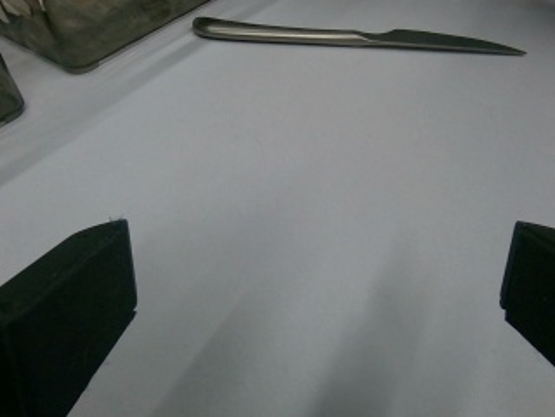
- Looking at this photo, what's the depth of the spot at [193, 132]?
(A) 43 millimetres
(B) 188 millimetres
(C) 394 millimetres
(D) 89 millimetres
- (B)
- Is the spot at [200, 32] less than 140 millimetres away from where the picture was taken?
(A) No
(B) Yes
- (A)
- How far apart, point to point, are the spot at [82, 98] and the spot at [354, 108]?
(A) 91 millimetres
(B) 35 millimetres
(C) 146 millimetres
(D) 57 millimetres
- (C)
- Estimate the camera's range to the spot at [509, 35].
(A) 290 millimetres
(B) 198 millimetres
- (A)
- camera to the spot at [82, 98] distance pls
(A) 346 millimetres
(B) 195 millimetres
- (B)
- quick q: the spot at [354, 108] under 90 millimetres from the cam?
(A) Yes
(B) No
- (B)
